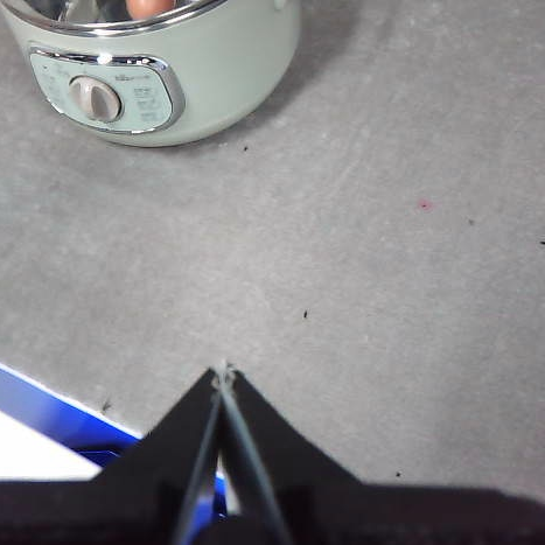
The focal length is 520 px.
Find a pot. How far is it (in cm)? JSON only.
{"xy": [195, 70], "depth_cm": 38.3}
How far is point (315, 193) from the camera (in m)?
0.44
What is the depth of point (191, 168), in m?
0.46
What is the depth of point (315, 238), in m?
0.42
